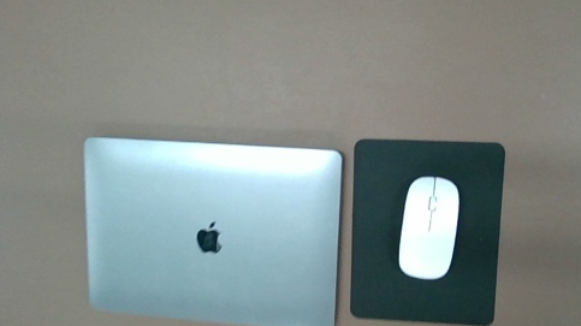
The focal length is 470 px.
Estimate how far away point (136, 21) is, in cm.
52.3
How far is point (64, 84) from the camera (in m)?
0.54
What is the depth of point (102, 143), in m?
0.54
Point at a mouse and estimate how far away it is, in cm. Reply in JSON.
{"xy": [430, 221], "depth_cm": 50.5}
